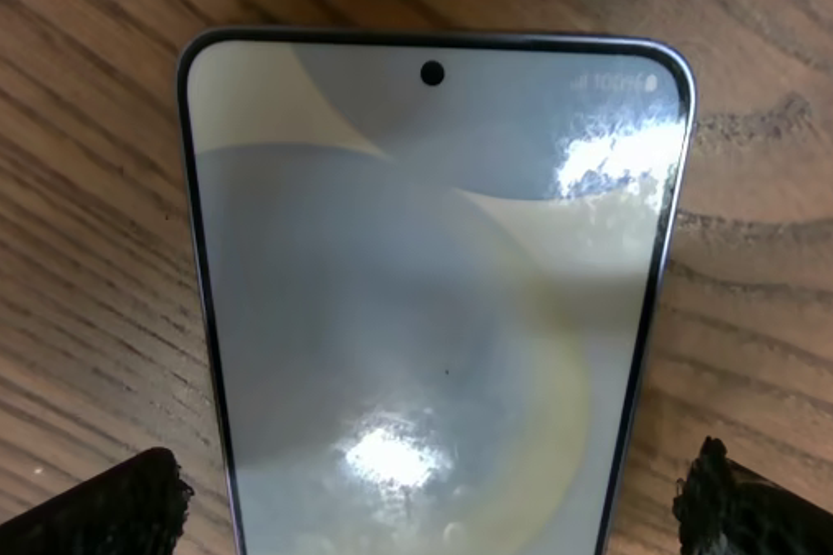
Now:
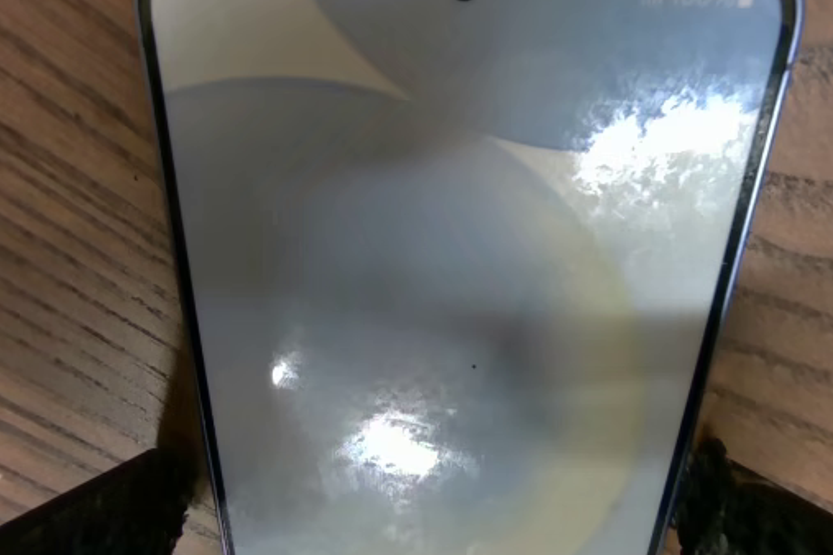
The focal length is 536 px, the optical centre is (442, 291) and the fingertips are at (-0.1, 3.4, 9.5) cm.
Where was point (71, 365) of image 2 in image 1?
[107, 373]
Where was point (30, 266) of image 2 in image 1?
[76, 290]
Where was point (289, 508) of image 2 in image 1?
[293, 495]
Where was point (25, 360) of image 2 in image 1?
[68, 368]
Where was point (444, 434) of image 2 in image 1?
[423, 429]
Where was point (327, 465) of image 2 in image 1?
[325, 458]
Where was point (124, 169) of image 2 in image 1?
[157, 211]
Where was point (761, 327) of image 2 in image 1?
[690, 340]
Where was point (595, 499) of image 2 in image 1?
[552, 483]
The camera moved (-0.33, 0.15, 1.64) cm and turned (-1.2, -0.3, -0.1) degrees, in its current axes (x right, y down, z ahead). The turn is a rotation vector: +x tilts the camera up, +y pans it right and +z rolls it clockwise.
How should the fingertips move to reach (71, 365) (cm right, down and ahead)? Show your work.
Match in image 1: (107, 373)
Lens distortion: small
With the camera's turn undone = (107, 373) rotated by (1.2, 0.3, 0.1) degrees = (112, 361)
Parallax in x = 112 - 71 = 41 px
Pixels from centre = 112 - 442 = -330 px
Depth = (focal length · move right - pixels from centre · move ahead) / parallax = (536 · (-0.33) - (-330) · 1.64) / 41 = (-176.88 - (-541.2)) / 41 = 364.32 / 41 = 8.9 cm
Right of the camera = (x - centre x) · depth / focal length = (71 - 442) · 8.9 / 536 = -6.2 cm
Down from the camera = (y - centre y) · depth / focal length = (365 - 291) · 8.9 / 536 = 1.2 cm
From the fingertips = (right, down, depth) - fingertips = (-6.2, 1.2, 8.9) - (-0.1, 3.4, 9.5) = (-6.1, -2.2, -0.6) cm
If I closed now, would that point be between the fingertips? no
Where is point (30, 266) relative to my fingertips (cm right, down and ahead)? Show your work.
Match in image 1: (76, 290)
Lens distortion: small
With the camera's turn undone = (76, 290) rotated by (1.2, 0.3, 0.1) degrees = (80, 278)
Parallax in x = 80 - 30 = 50 px
Pixels from centre = 80 - 442 = -362 px
Depth = (focal length · move right - pixels from centre · move ahead) / parallax = (536 · (-0.33) - (-362) · 1.64) / 50 = (-176.88 - (-593.68)) / 50 = 416.8 / 50 = 8.3 cm
Right of the camera = (x - centre x) · depth / focal length = (30 - 442) · 8.3 / 536 = -6.4 cm
Down from the camera = (y - centre y) · depth / focal length = (266 - 291) · 8.3 / 536 = -0.4 cm
From the fingertips = (right, down, depth) - fingertips = (-6.4, -0.4, 8.3) - (-0.1, 3.4, 9.5) = (-6.3, -3.8, -1.2) cm
If I closed now, would that point be between the fingertips? no
